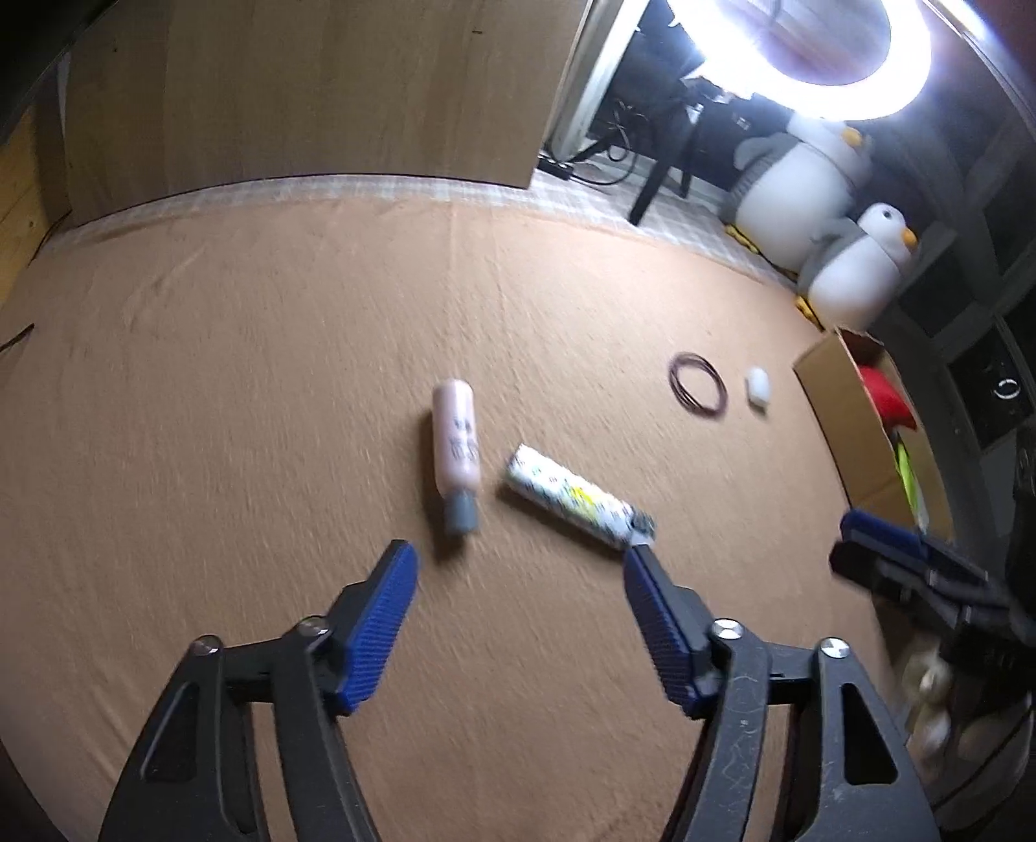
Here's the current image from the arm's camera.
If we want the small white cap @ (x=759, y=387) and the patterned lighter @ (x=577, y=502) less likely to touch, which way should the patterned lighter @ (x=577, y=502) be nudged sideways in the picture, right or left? Left
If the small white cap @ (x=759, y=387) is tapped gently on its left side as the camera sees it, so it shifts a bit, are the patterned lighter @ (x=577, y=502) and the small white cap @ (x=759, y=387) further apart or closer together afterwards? Further apart
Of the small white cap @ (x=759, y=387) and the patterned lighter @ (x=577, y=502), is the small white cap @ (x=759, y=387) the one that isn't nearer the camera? Yes
